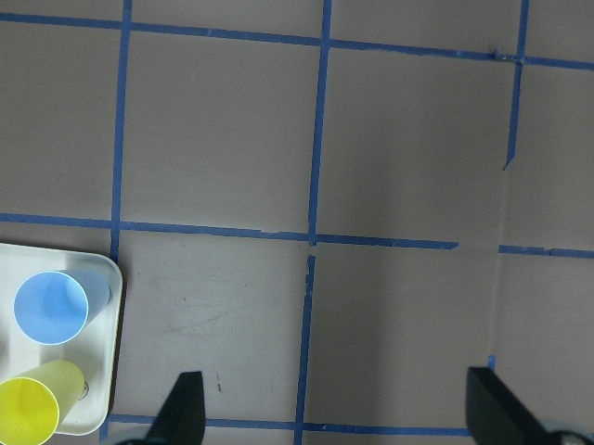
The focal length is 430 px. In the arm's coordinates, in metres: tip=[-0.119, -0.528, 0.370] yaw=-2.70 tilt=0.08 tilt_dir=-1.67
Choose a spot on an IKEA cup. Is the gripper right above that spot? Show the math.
IKEA cup: pixel (57, 303)
Going straight down, the gripper lands at: (296, 260)
Error right in the picture ≈ -0.265 m
Error up in the picture ≈ -0.039 m
Picture right, in the arm's axes = (cos(yaw), sin(yaw)) = (cos(-2.70), sin(-2.70)) = (-0.904, -0.427)
Picture up, in the arm's axes = (-sin(yaw), cos(yaw)) = (0.427, -0.904)
Move = error right · picture right + error up · picture up = -0.265 · (-0.904, -0.427) + (-0.039) · (0.427, -0.904) = (0.223, 0.148) m
New position = tip + move = (-0.119, -0.528) + (0.223, 0.148) = (0.104, -0.380) m
Length of the move = √(0.223² + 0.148²) = 0.268 m
Lined up (within 0.02 m)? 0.268 ≥ 0.02, so no
